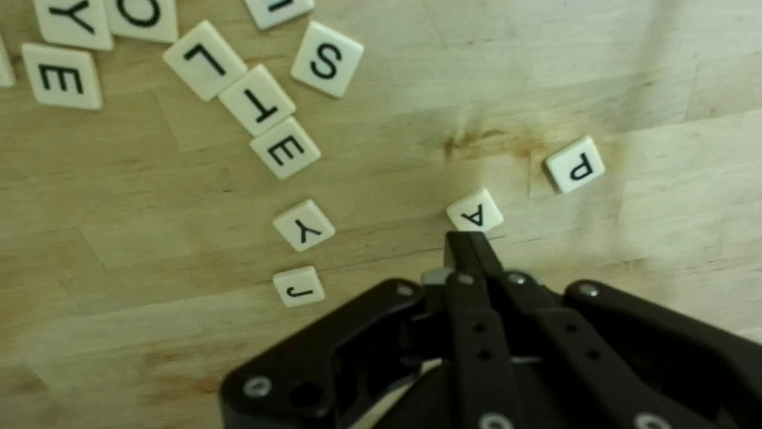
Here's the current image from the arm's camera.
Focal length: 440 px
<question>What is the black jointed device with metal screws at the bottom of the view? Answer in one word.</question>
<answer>Gripper</answer>
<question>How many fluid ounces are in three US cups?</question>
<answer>24 fluid ounces</answer>
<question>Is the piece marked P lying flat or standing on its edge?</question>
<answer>Lying flat</answer>
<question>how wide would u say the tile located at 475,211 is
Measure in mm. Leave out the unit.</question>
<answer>20</answer>
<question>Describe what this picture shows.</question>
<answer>White letter tiles are scattered over a light wooden surface, with a black mechanical gripper reaching in from the bottom.</answer>
